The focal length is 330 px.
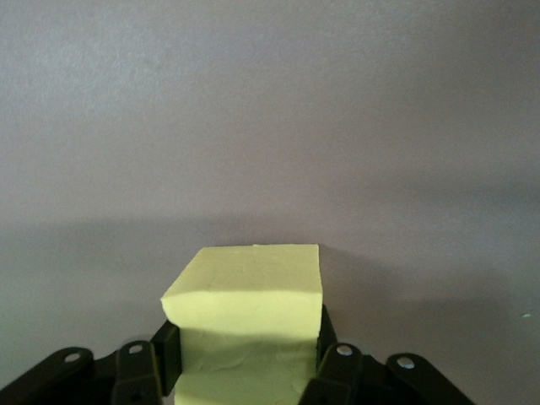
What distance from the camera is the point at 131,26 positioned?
16.7 centimetres

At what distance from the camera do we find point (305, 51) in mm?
162

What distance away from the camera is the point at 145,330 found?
207mm

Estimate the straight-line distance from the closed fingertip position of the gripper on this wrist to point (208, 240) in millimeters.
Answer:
56

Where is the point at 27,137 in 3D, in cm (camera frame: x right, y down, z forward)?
(-14.1, -3.9, 18.6)

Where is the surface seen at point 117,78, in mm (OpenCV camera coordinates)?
(-83, -69, 174)

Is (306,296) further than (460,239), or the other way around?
(460,239)

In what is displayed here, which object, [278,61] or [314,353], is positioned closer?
[314,353]

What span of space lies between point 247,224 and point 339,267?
5.8cm

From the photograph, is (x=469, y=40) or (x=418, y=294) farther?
(x=418, y=294)

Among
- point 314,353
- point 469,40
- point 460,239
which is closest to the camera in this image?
point 314,353

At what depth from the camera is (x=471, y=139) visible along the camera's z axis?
0.539ft

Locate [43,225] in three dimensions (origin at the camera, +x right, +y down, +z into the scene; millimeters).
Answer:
(-140, 12, 198)

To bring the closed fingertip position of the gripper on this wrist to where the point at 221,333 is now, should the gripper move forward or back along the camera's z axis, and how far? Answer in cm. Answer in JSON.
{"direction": "back", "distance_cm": 3.9}

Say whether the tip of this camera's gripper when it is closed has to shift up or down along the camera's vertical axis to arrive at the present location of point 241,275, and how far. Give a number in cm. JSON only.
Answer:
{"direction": "up", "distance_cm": 3.3}

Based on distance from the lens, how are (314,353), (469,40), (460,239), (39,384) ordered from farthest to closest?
(460,239) → (469,40) → (314,353) → (39,384)

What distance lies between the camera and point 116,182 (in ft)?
0.614

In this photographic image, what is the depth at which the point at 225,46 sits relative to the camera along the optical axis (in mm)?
165

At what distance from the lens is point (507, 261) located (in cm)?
17.6

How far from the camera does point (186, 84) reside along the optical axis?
171 millimetres

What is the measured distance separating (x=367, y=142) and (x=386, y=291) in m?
0.085

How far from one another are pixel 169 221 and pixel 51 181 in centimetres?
7.4

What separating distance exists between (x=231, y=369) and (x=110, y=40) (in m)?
0.171

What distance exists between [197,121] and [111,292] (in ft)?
0.393

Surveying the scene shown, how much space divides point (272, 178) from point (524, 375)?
0.186 meters

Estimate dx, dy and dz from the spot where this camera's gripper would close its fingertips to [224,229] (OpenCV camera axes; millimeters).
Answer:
(-17, -49, 23)

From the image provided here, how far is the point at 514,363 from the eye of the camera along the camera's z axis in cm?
18.9
